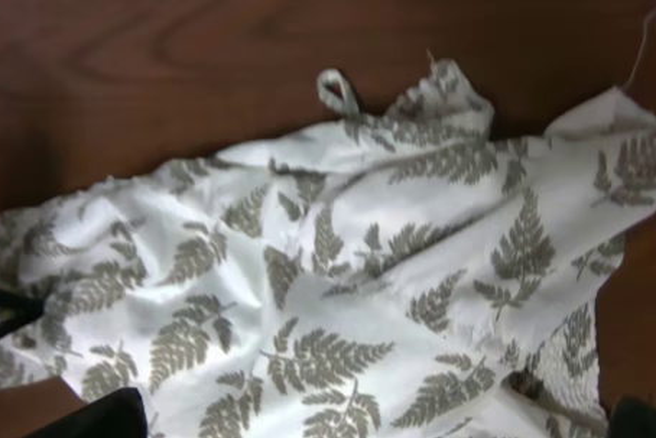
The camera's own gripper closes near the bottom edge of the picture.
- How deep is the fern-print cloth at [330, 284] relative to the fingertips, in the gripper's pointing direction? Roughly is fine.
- 25 centimeters
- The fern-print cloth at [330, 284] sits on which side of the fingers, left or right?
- left
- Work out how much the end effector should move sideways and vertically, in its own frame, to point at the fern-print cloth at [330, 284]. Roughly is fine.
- 4 centimeters left / 10 centimeters down
